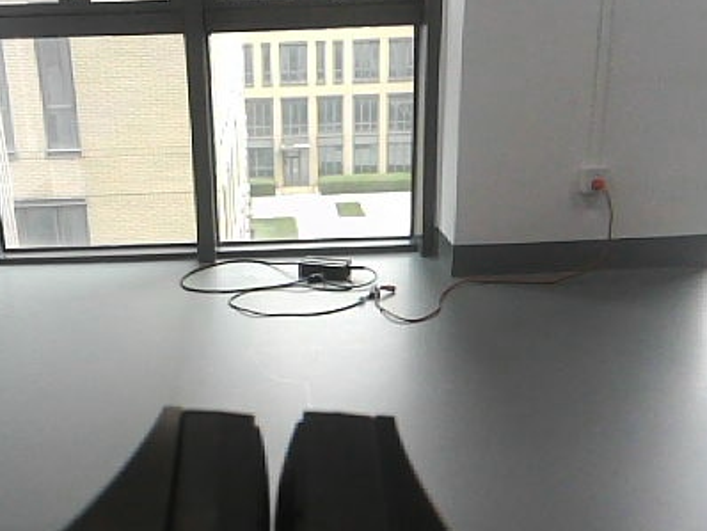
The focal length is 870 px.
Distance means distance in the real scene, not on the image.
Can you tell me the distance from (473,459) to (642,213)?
148.9cm

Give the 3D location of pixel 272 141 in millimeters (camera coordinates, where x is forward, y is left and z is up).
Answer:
(3124, 287, 442)

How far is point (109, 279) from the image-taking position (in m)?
2.94

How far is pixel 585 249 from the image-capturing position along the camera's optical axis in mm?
3066

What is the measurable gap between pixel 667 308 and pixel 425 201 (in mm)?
867

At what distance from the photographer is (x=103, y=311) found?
266.5 centimetres

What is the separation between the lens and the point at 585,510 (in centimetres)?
171.0

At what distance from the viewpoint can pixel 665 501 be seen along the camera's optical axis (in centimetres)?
174.6

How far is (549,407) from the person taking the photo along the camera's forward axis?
210.8cm

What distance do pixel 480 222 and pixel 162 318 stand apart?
110.1 centimetres

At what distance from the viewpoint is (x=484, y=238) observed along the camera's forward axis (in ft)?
9.86

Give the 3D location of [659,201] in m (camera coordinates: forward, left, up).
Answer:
(3.066, -1.000, 0.209)

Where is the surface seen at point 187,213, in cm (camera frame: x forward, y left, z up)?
(314.7, 60.0, 18.7)

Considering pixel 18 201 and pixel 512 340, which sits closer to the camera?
pixel 512 340

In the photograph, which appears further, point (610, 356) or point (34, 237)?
point (34, 237)

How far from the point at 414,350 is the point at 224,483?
232.7 cm

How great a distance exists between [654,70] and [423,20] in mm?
744

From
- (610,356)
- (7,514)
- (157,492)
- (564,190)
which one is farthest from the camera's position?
(564,190)

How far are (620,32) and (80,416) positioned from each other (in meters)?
2.02

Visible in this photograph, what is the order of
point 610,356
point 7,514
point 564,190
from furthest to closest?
point 564,190 → point 610,356 → point 7,514

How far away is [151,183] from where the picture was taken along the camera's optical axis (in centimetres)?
310.5

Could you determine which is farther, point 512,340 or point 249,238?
point 249,238

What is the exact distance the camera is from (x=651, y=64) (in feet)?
9.63
